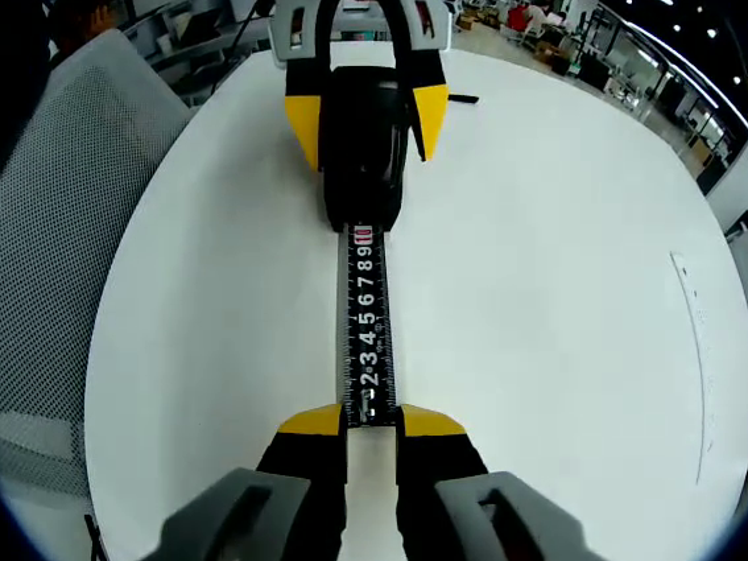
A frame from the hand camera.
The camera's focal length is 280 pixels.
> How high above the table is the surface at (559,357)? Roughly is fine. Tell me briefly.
The surface at (559,357) is 0 millimeters above the table.
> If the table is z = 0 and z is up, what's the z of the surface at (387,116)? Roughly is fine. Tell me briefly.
The surface at (387,116) is 70 millimeters above the table.
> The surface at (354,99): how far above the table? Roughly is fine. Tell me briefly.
Relative to the table, the height of the surface at (354,99) is 76 millimeters.
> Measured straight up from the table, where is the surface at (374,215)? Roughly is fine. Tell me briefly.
Relative to the table, the height of the surface at (374,215) is 17 millimeters.
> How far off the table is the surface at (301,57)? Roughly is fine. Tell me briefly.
Measured up from the table, the surface at (301,57) is at 92 millimeters.
